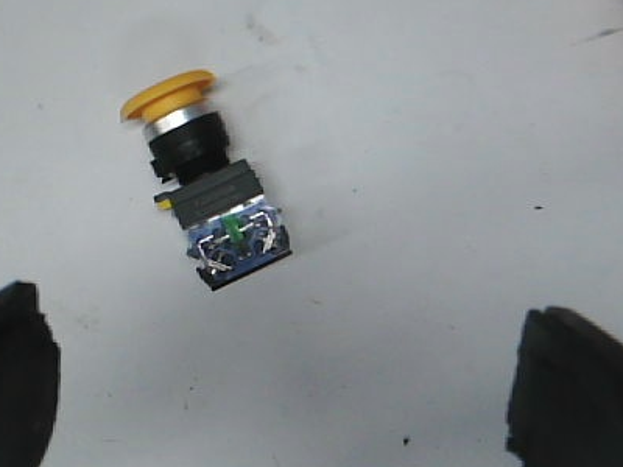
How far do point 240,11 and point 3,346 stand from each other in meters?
0.233

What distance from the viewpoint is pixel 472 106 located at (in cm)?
31.5

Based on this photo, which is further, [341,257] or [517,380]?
[341,257]

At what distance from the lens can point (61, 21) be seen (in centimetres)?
30.1

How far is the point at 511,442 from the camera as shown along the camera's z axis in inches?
4.25

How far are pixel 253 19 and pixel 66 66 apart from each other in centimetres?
7.7

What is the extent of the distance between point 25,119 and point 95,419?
4.68 inches

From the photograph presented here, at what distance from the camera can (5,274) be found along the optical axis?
0.965 ft

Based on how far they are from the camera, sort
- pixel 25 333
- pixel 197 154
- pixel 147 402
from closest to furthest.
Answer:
pixel 25 333 < pixel 197 154 < pixel 147 402

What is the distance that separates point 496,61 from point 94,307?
7.50 inches

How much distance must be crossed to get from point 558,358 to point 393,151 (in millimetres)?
217

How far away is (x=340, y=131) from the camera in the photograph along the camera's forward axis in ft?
1.015

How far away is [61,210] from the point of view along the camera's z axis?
29.8cm

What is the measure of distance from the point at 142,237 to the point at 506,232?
0.481 ft

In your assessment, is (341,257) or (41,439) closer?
(41,439)

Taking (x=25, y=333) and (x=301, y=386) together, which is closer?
(x=25, y=333)

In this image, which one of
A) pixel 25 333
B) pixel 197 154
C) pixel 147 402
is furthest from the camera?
pixel 147 402

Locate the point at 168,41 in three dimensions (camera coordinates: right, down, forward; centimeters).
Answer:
(-5.8, -7.8, 30.5)

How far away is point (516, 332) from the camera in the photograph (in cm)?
31.2

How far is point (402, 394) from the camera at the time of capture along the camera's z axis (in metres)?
0.307

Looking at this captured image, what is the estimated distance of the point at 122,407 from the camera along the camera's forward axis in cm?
29.7

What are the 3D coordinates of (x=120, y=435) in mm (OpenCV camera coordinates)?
(-72, 76, 296)

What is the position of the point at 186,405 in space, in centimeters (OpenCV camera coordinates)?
(-4.8, 6.6, 29.9)
